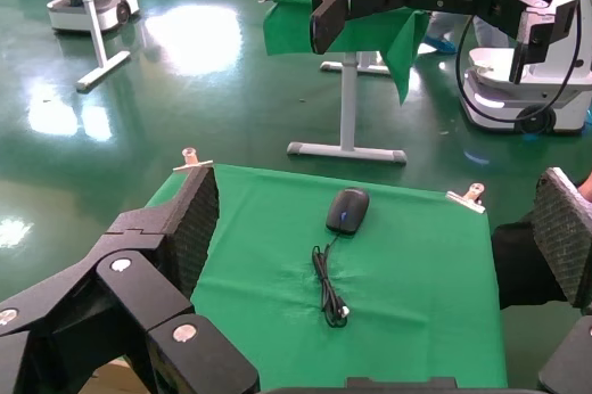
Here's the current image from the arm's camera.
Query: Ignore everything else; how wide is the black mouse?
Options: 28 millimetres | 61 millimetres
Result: 61 millimetres
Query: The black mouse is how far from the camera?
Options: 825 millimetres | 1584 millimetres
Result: 825 millimetres
